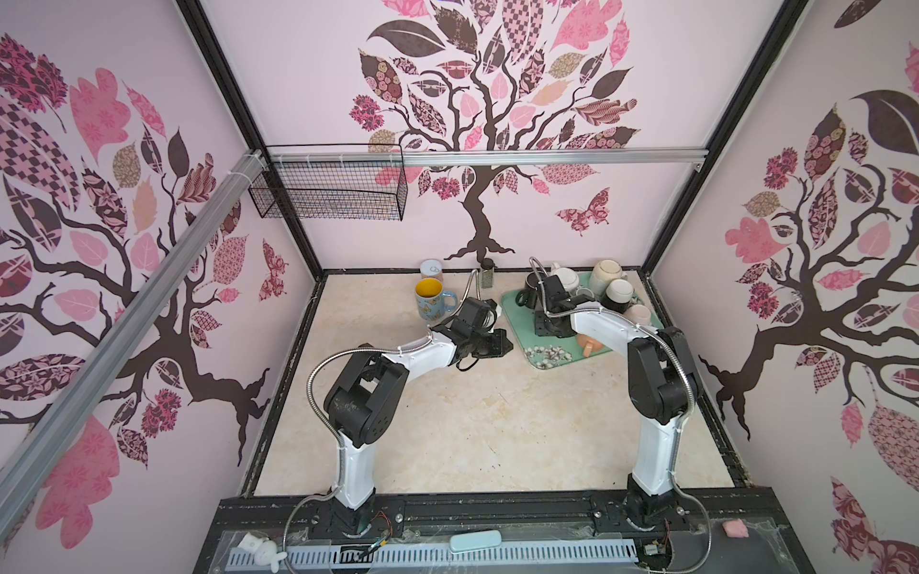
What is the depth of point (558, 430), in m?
0.879
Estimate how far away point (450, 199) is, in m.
1.070
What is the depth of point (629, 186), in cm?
105.9
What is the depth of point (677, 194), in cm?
107.4
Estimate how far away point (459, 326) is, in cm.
76.7
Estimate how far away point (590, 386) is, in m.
0.967
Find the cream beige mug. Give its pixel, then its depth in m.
(605, 270), 1.106 m
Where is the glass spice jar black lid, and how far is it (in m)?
(487, 265), 1.129 m
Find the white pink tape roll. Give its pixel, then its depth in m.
(430, 268), 1.159 m
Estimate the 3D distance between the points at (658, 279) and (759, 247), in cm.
43.9
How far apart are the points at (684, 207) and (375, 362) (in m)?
1.019
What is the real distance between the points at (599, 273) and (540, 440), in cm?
55.8
